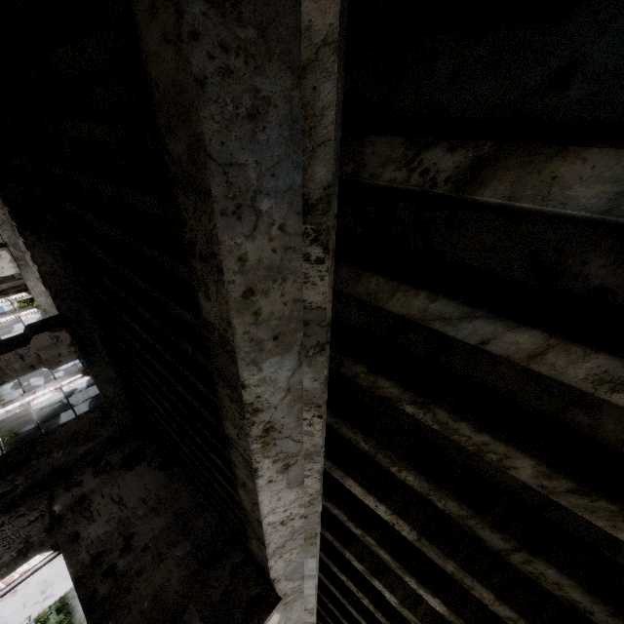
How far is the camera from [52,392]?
9.23 meters

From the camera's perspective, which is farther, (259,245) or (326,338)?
(326,338)

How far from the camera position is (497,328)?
1105mm

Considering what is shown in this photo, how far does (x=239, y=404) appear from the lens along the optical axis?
1.53 meters

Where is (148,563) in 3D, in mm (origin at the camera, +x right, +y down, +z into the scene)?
(-2946, 4530, 5629)

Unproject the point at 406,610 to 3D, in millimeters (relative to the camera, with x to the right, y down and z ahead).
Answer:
(730, 2320, 2422)

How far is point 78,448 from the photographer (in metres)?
7.28

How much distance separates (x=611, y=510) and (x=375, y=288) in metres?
1.14

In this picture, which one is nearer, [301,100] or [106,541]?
[301,100]

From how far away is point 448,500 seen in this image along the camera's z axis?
1622 millimetres

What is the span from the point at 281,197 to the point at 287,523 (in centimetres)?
228

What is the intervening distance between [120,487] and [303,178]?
26.9 feet

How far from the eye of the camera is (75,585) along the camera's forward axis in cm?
535

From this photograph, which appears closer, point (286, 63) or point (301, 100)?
point (286, 63)

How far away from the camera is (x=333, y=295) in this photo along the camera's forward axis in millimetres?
1834

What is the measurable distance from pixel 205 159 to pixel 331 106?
423mm

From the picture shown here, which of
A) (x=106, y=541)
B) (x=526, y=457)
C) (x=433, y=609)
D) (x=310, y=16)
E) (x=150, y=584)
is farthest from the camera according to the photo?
(x=106, y=541)

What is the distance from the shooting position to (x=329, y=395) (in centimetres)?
212

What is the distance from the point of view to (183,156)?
1.00 m

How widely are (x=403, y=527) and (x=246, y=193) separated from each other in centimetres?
218

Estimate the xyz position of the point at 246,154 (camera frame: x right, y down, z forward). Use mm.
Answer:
(-205, -490, 971)

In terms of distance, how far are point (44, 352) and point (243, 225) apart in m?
6.89

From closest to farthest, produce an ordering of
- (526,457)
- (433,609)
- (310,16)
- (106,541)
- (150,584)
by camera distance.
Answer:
(310,16), (526,457), (433,609), (150,584), (106,541)
